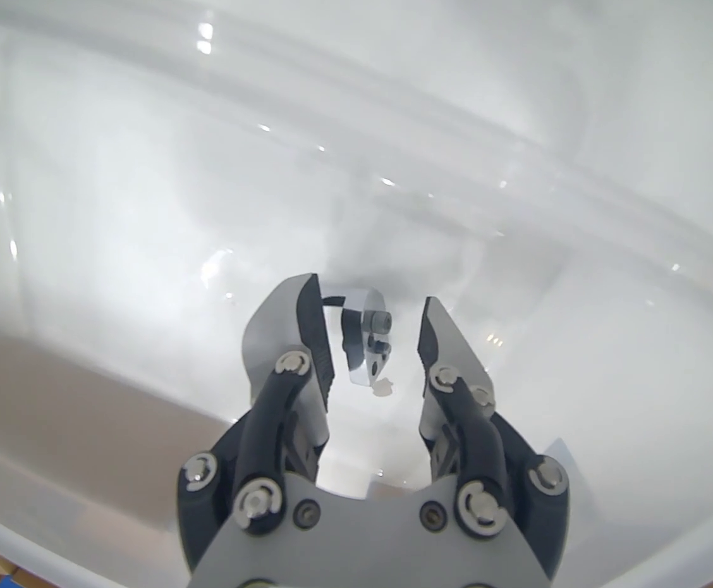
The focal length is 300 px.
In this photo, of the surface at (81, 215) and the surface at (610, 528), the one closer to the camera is the surface at (81, 215).
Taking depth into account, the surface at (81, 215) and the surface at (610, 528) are 37.4 cm apart.
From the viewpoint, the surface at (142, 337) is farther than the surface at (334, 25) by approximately 6.6 cm.
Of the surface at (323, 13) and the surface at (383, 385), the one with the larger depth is the surface at (383, 385).
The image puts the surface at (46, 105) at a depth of 12.0 cm.
